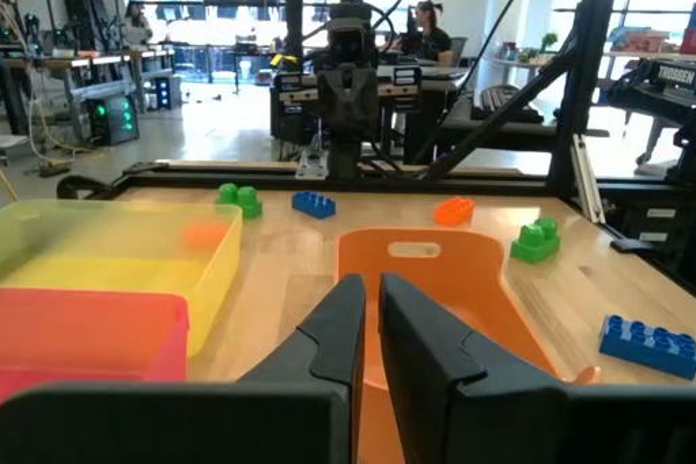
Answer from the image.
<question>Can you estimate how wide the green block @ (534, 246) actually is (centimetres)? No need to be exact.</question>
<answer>6 cm</answer>
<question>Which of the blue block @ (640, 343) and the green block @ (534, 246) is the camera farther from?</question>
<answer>The green block</answer>
